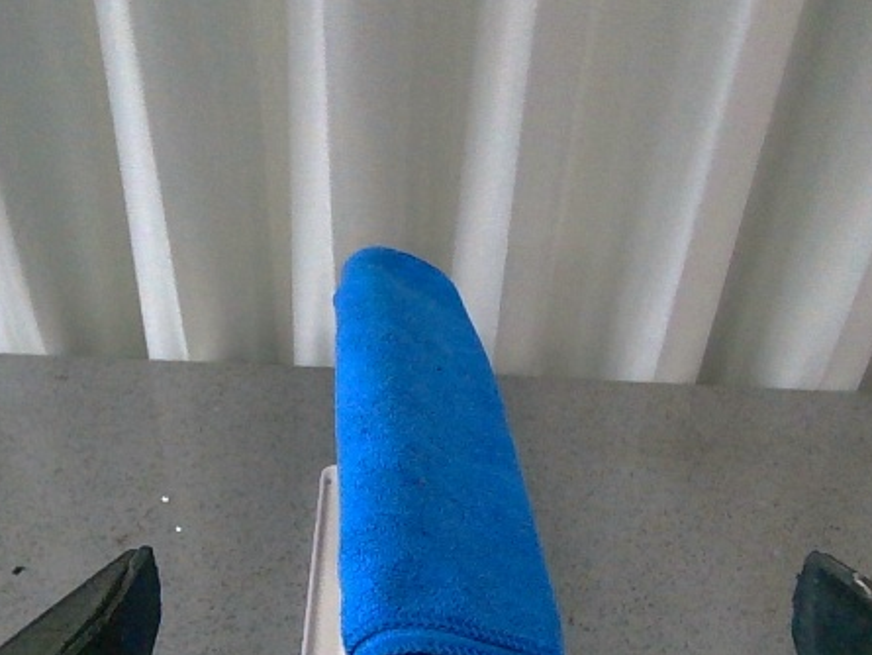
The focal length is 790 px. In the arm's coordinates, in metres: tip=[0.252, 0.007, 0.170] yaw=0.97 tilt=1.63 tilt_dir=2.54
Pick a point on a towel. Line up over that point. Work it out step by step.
Towel: pixel (451, 636)
Going straight down, the gripper lands: below the image
Gap right in the image ≈ 0.015 m
Gap up in the image ≈ 0.136 m
Image right, in the arm's axes = (cos(yaw), sin(yaw)) = (cos(0.97), sin(0.97)) = (0.565, 0.825)
Image up, in the arm's axes = (-sin(yaw), cos(yaw)) = (-0.825, 0.565)
Move = gap right × image right + gap up × image up = 0.015 × (0.565, 0.825) + 0.136 × (-0.825, 0.565) = (-0.104, 0.089) m
Target = tip + move = (0.252, 0.007) + (-0.104, 0.089) = (0.148, 0.096) m
Distance to move = √((-0.104)² + 0.089²) = 0.137 m
Lined up before the move (within 0.02 m)? 0.137 ≥ 0.02, so no
